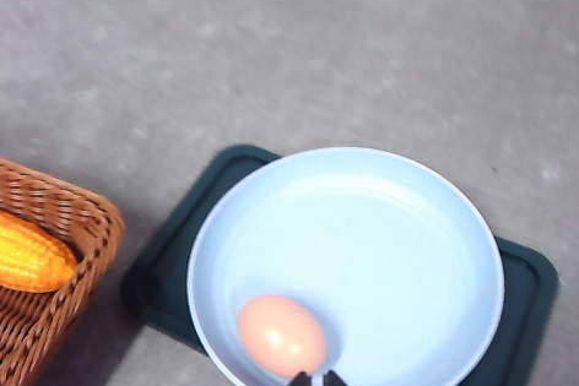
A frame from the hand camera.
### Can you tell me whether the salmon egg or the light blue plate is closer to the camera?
salmon egg

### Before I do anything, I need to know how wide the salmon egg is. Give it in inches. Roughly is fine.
2

